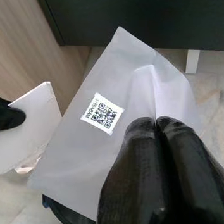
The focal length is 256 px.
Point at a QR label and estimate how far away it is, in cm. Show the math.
Pixel: (102, 113)
Opposite edges: (88, 106), (117, 121)
Apparent span = √((117 - 88)² + (121 - 106)²) = 33 px
Real span ≈ 1.5 cm
Distance from the camera = focal length × real span / apparent span = 256 × 1.5 / 33 = 11.6 cm
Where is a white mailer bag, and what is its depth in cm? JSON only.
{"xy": [86, 160], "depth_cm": 11.6}
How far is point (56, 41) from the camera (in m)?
0.734
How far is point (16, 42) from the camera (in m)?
0.567
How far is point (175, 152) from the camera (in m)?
0.069
